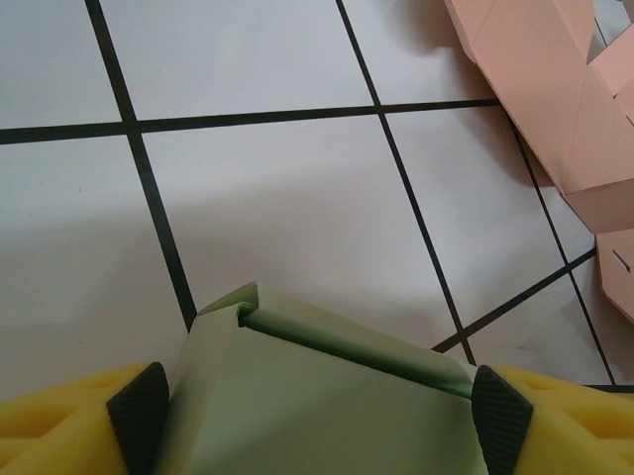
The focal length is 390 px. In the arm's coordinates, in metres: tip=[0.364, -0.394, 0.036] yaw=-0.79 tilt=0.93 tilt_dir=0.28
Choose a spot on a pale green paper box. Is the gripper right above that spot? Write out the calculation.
Pale green paper box: at (327, 406)
Going straight down, the gripper lands at: (321, 382)
Offset right in the picture ≈ -0.008 m
Offset up in the picture ≈ -0.004 m
Picture right, in the arm's axes = (cos(yaw), sin(yaw)) = (cos(-0.79), sin(-0.79)) = (0.704, -0.710)
Picture up, in the arm's axes = (-sin(yaw), cos(yaw)) = (0.710, 0.704)
Move = offset right × picture right + offset up × picture up = -0.008 × (0.704, -0.710) + (-0.004) × (0.710, 0.704) = (-0.008, 0.003) m
New position = tip + move = (0.364, -0.394) + (-0.008, 0.003) = (0.356, -0.391) m
Length of the move = √((-0.008)² + 0.003²) = 0.009 m
Lined up (within 0.02 m)? 0.009 < 0.02, so yes
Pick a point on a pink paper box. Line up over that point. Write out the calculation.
Pink paper box: at (555, 89)
Going straight down, the gripper lands at: (321, 382)
Offset right in the picture ≈ 0.189 m
Offset up in the picture ≈ 0.173 m
Picture right, in the arm's axes = (cos(yaw), sin(yaw)) = (cos(-0.79), sin(-0.79)) = (0.704, -0.710)
Picture up, in the arm's axes = (-sin(yaw), cos(yaw)) = (0.710, 0.704)
Move = offset right × picture right + offset up × picture up = 0.189 × (0.704, -0.710) + 0.173 × (0.710, 0.704) = (0.256, -0.012) m
New position = tip + move = (0.364, -0.394) + (0.256, -0.012) = (0.620, -0.406) m
Length of the move = √(0.256² + (-0.012)²) = 0.256 m
Already lined up (within 0.02 m)? 0.256 ≥ 0.02, so no
